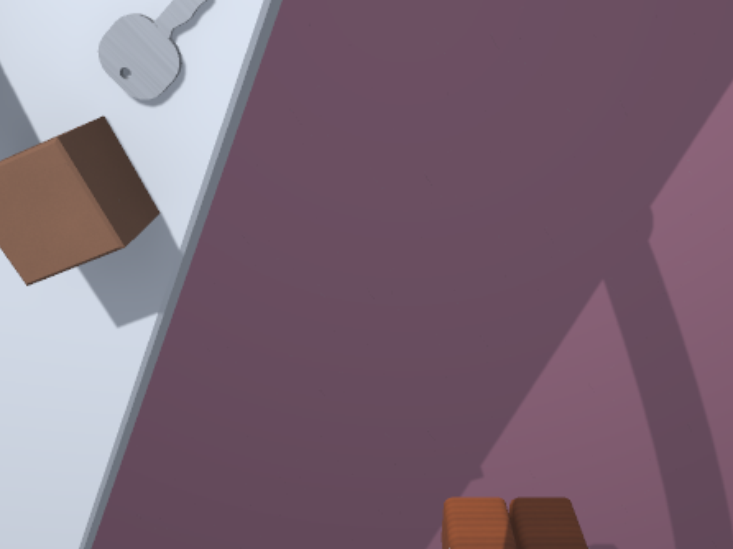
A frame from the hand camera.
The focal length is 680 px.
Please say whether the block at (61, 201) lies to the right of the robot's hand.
No.
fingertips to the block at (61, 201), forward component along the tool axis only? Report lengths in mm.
131 mm from the fingertips.
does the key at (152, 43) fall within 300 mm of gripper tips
Yes.
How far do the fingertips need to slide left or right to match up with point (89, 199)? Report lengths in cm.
Something like 12 cm to the left.
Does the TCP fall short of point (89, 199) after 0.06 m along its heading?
Yes.
